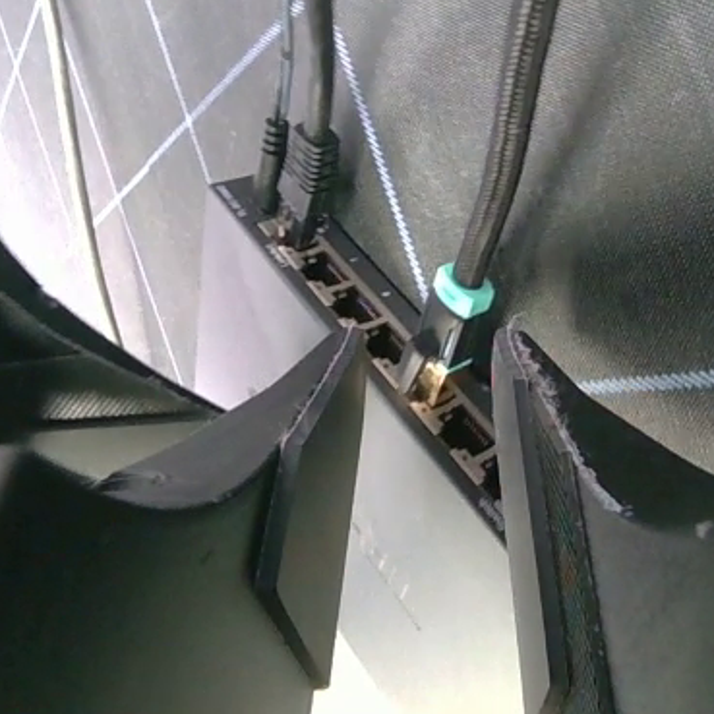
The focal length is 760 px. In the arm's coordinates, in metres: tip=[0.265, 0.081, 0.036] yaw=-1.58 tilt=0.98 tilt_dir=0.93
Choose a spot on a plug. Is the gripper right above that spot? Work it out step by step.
Plug: at (447, 324)
Going straight down, the gripper lands at: (466, 334)
Error right in the picture ≈ -0.004 m
Error up in the picture ≈ 0.002 m
Picture right, in the arm's axes = (cos(yaw), sin(yaw)) = (cos(-1.58), sin(-1.58)) = (-0.009, -1.000)
Picture up, in the arm's axes = (-sin(yaw), cos(yaw)) = (1.000, -0.009)
Move = error right × picture right + error up × picture up = -0.004 × (-0.009, -1.000) + 0.002 × (1.000, -0.009) = (0.002, 0.004) m
Target = tip + move = (0.265, 0.081) + (0.002, 0.004) = (0.267, 0.085) m
Distance to move = √(0.002² + 0.004²) = 0.004 m
Lined up (within 0.02 m)? 0.004 < 0.02, so yes
